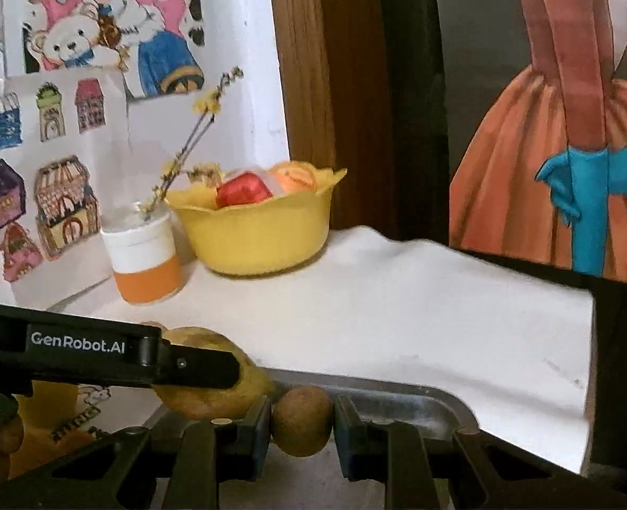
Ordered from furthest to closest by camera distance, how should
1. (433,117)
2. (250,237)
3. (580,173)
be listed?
(433,117), (580,173), (250,237)

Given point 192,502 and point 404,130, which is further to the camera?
point 404,130

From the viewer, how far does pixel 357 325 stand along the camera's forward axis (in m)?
0.35

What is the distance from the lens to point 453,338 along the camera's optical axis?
0.32m

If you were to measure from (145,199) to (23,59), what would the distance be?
9.53 inches

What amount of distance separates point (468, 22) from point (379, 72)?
0.19m

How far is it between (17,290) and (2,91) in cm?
21.1

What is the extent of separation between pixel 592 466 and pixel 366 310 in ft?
2.70

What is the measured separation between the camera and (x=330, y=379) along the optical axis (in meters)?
0.25

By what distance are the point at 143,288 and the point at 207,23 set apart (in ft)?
1.28

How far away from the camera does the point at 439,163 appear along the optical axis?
0.68m

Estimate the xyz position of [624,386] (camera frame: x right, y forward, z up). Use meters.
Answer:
(0.641, 0.589, -0.238)

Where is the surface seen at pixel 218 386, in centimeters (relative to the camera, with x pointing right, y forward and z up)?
(-3.9, 15.2, -5.3)

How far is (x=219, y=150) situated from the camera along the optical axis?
1.842 feet

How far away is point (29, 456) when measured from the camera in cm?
17.6

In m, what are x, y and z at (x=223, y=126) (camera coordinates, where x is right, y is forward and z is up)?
(-0.131, 0.560, 0.194)

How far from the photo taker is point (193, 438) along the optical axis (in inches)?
3.07

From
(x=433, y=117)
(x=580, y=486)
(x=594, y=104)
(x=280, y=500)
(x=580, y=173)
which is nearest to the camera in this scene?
(x=580, y=486)

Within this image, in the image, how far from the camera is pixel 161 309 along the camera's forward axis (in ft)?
1.35

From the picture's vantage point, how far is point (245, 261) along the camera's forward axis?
0.43 m

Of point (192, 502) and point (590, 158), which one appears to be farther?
point (590, 158)

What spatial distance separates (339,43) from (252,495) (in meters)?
0.56
